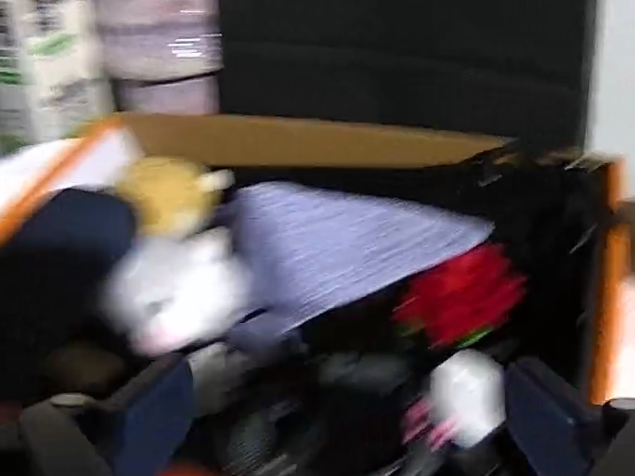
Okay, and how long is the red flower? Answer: Approx. 61 millimeters.
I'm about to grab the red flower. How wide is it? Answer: Approx. 38 millimeters.
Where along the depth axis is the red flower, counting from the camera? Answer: Approx. 323 millimeters.
